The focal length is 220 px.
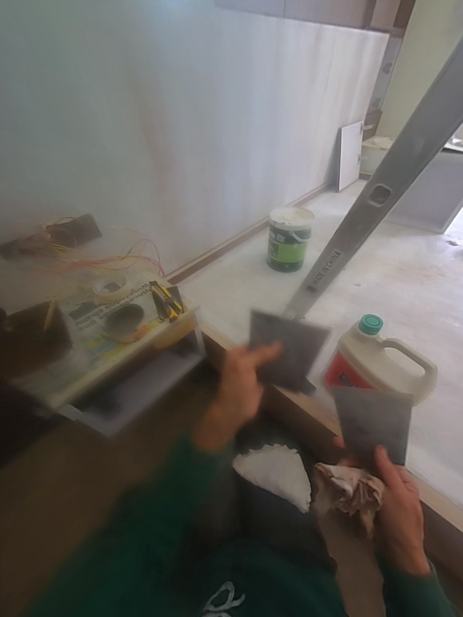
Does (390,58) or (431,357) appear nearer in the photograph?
(431,357)

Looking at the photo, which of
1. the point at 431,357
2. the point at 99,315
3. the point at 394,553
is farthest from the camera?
the point at 431,357

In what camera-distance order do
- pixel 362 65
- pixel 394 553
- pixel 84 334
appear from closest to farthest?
pixel 394 553
pixel 84 334
pixel 362 65

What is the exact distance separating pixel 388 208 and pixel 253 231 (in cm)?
78.7

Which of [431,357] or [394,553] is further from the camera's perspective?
[431,357]

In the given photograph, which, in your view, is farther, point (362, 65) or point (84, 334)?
point (362, 65)

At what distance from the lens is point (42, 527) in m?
0.769

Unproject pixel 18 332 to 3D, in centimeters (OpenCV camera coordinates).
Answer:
(-45.7, 5.1, 47.5)

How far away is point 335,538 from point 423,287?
2.910ft

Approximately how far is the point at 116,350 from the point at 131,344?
0.033 metres

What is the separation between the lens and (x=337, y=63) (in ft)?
3.575

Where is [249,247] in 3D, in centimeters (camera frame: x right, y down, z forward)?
(8.8, -30.2, 109.7)

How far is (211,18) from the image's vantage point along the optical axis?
23.88 inches

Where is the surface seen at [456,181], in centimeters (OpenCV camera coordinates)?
(102.2, -57.7, 100.5)

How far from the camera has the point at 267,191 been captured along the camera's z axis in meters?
1.151

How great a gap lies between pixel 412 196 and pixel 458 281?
0.496m

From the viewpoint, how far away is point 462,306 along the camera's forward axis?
797 millimetres

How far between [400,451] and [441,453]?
0.310m

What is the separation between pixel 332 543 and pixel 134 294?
831mm

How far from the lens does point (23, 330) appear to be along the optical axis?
0.485 m

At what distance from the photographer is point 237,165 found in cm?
91.7

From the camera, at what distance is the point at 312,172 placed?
4.596 ft

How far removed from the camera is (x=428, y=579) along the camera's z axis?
26.1 centimetres
